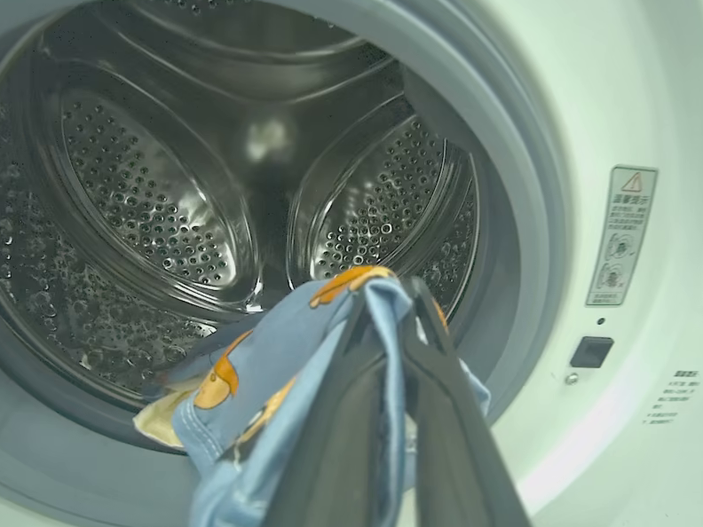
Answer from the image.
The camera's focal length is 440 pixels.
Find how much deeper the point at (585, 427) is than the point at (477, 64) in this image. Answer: In this image, the point at (585, 427) is behind the point at (477, 64) by roughly 11.8 cm.
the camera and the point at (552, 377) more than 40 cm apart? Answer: nope
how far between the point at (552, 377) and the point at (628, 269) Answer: The distance separating the point at (552, 377) and the point at (628, 269) is roughly 8.2 cm.
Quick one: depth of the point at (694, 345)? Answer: The point at (694, 345) sits 23.2 cm from the camera.
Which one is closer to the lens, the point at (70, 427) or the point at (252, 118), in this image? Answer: Between the point at (252, 118) and the point at (70, 427), the nearer to the camera turns out to be the point at (70, 427).
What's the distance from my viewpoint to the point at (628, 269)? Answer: The point at (628, 269) has a depth from the camera of 21.9 cm.
